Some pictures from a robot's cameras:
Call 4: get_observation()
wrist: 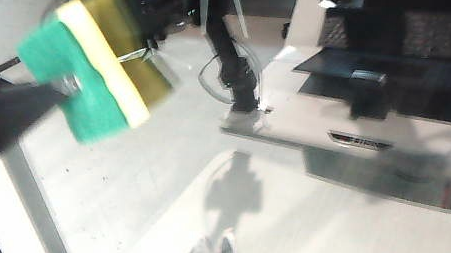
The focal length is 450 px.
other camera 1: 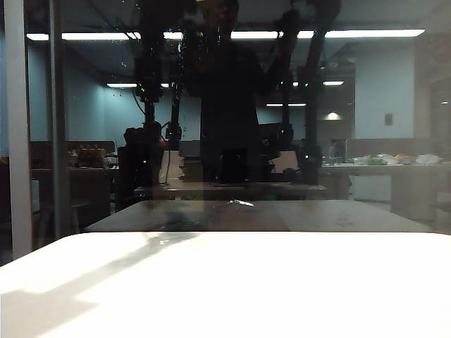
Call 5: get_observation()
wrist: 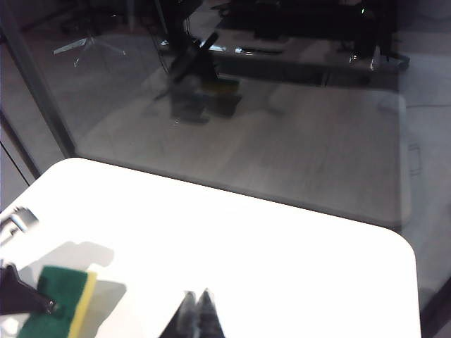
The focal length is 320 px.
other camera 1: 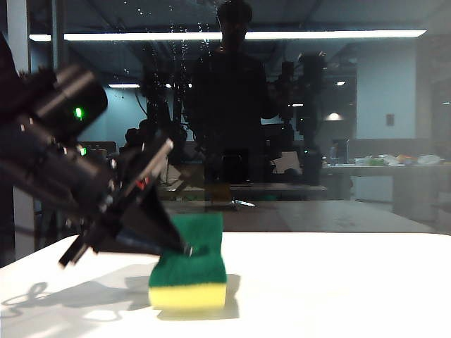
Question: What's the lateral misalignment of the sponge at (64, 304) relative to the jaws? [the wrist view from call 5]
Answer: Approximately 20.8 cm left.

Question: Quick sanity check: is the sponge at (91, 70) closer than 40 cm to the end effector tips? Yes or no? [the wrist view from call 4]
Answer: yes

